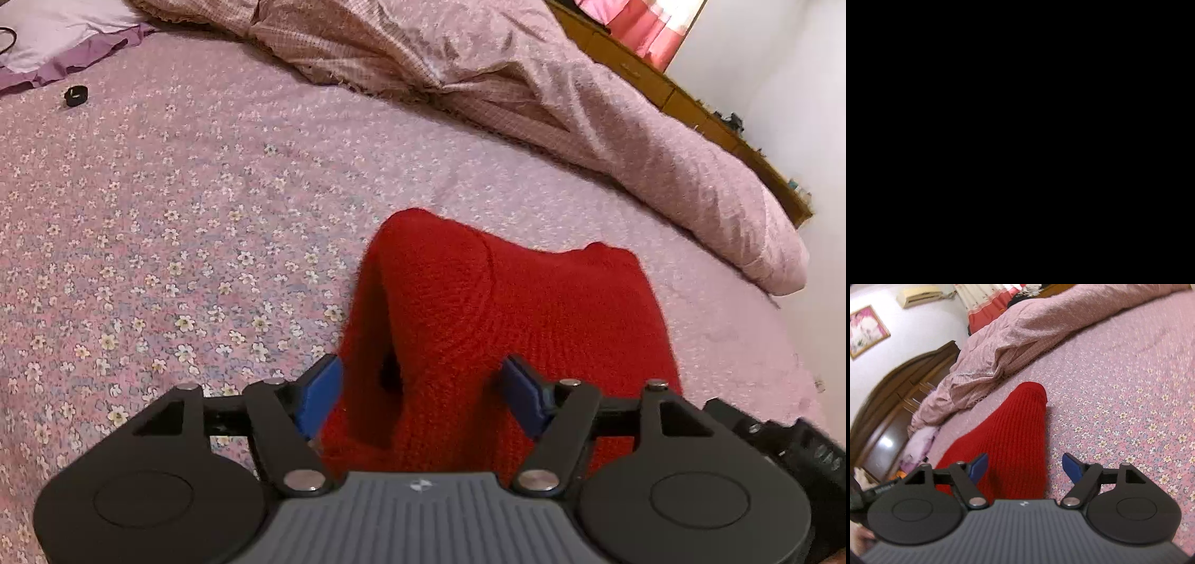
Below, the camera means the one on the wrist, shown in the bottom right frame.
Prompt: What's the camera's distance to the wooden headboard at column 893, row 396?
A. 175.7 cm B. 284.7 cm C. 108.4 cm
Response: C. 108.4 cm

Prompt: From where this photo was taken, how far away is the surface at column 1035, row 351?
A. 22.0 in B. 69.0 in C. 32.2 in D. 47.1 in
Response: A. 22.0 in

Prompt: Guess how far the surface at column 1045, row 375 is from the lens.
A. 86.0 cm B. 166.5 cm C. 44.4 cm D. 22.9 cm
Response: C. 44.4 cm

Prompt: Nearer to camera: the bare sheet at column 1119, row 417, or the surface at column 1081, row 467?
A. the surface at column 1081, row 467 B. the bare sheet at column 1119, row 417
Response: A. the surface at column 1081, row 467

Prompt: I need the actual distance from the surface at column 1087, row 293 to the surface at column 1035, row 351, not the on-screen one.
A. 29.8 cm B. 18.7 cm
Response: A. 29.8 cm

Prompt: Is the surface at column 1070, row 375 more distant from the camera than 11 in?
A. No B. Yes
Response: B. Yes

